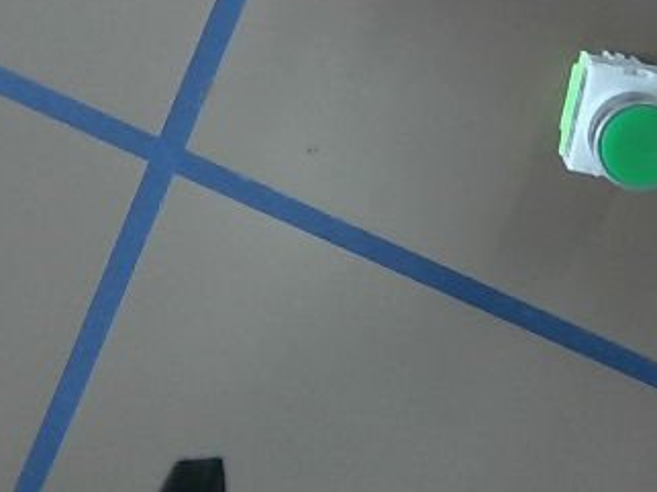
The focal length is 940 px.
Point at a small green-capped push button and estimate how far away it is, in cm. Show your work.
Position in the image: (643, 141)
Opposite edges: (641, 105), (641, 188)
Size in the image = 188 - 105 = 83 px
Actual size ~ 2.6 cm
Depth = focal length * actual size / size in the image = 940 * 2.6 / 83 = 29.4 cm
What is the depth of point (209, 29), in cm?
34.1
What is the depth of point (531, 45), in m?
0.340
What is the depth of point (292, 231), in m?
0.358
